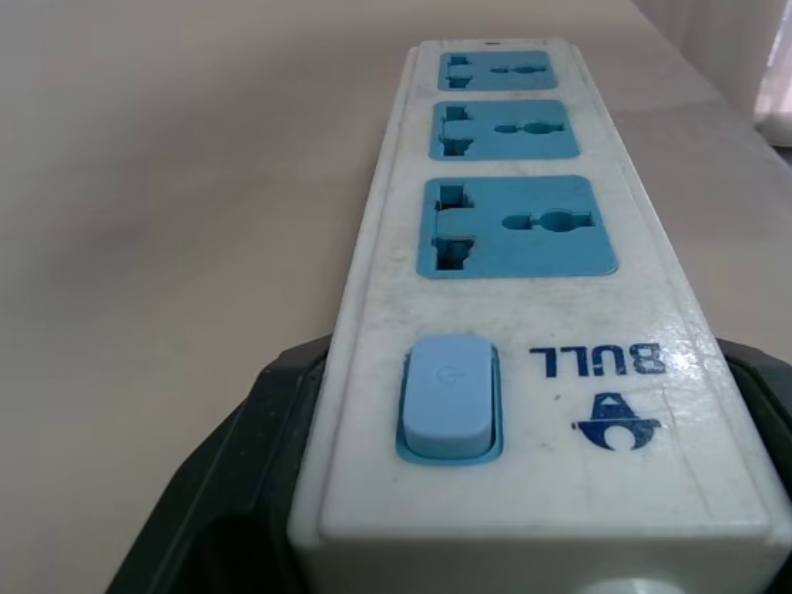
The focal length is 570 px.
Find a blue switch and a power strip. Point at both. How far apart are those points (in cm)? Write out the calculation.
Blue switch: at (450, 393), depth ≈ 6.5 cm
Power strip: at (536, 455), depth ≈ 6.4 cm
Offset in the image plane ≈ 1.2 cm
Depth offset = 6.5 - 6.4 = 0.1 cm
Straight-line distance = sqrt(offset in the image plane^2 + depth offset^2) = sqrt(1.2^2 + 0.1^2) = 1.2 cm
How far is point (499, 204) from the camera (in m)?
0.10
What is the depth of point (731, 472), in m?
0.06
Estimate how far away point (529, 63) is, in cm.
16.6
